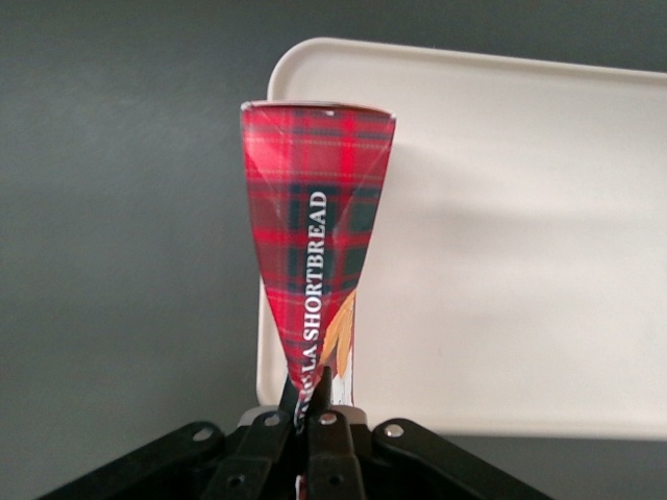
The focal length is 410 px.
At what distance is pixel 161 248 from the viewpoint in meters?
0.277

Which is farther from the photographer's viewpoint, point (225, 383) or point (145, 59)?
point (225, 383)

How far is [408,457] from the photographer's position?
0.320ft

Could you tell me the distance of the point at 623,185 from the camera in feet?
0.937

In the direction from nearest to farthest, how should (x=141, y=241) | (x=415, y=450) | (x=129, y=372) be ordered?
(x=415, y=450) < (x=141, y=241) < (x=129, y=372)

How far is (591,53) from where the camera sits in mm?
266

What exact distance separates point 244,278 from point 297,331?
172 millimetres

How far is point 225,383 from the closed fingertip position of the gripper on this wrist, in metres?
0.161

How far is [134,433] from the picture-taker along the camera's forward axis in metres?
0.307

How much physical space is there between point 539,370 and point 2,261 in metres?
0.394

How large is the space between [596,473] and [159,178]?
16.28 inches

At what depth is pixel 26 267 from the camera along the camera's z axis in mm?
274

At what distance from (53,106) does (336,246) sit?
0.243 metres

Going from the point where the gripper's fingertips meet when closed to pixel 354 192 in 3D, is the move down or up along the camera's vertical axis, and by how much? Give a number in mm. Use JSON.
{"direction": "up", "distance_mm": 70}

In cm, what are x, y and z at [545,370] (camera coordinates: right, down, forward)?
(16.1, 8.9, 31.0)

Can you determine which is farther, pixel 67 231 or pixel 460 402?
pixel 460 402

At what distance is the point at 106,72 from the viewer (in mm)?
252

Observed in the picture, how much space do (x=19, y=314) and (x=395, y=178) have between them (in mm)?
278

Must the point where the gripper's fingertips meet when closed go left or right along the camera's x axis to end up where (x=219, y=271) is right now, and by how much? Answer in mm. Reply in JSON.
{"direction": "left", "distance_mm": 70}

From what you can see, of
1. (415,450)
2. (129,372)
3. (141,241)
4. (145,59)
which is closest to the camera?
(415,450)

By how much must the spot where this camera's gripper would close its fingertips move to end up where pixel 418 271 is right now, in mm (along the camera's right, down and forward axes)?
(70, -41, 124)

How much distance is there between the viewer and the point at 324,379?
0.460ft

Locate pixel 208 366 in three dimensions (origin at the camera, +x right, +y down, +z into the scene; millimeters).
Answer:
(-94, 82, 298)

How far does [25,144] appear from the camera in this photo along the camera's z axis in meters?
0.258

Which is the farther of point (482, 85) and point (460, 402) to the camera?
point (460, 402)

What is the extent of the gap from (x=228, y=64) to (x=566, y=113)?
22.6 centimetres

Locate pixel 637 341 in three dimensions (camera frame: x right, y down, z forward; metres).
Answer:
(0.233, 0.067, 0.312)
